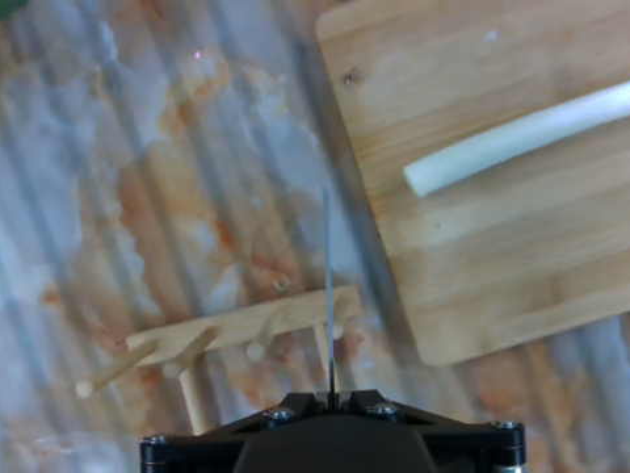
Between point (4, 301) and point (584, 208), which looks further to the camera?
point (4, 301)

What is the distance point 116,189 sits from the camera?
408 mm

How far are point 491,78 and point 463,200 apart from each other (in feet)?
0.254

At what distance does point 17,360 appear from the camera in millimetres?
424

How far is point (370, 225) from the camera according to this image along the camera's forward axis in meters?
0.398

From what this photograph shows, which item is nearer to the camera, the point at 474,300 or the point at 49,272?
the point at 474,300

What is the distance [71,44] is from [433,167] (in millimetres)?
252

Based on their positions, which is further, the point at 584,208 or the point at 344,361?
the point at 344,361

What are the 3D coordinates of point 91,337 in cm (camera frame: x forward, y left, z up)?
(41.9, 15.5, -7.0)

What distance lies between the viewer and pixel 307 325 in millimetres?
391

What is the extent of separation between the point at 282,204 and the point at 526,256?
0.164 meters

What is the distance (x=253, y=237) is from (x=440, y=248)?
125 millimetres

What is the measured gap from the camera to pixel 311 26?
0.390m

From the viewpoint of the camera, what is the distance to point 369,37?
37.1 cm

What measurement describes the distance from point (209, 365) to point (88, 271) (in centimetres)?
10.5

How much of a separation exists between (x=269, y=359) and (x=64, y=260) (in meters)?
0.156

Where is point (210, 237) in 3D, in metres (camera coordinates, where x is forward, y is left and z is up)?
(0.407, 0.071, 0.000)

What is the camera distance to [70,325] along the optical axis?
41.9 cm

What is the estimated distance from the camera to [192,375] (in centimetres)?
41.1

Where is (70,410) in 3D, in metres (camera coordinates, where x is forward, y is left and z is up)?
(0.425, 0.172, -0.123)

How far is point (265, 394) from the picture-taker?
0.412 metres
